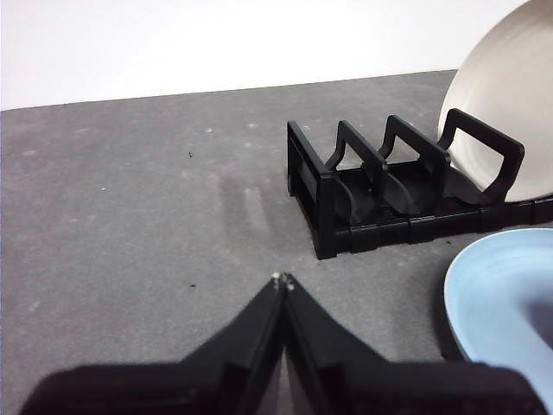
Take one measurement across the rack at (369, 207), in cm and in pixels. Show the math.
Physical span ≈ 21.2 cm
Opposite edges: (290, 192), (522, 154)
Span in the image = sqrt((522 - 290)^2 + (192 - 154)^2) = 235 px
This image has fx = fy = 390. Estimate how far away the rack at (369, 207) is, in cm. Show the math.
Distance = focal length * physical span / span in the image = 390 * 21.2 / 235 = 35.2 cm
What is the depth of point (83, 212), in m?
0.393
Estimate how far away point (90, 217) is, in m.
0.385
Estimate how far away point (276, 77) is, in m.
0.778
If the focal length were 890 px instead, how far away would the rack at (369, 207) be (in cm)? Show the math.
Distance = focal length * physical span / span in the image = 890 * 21.2 / 235 = 80.3 cm
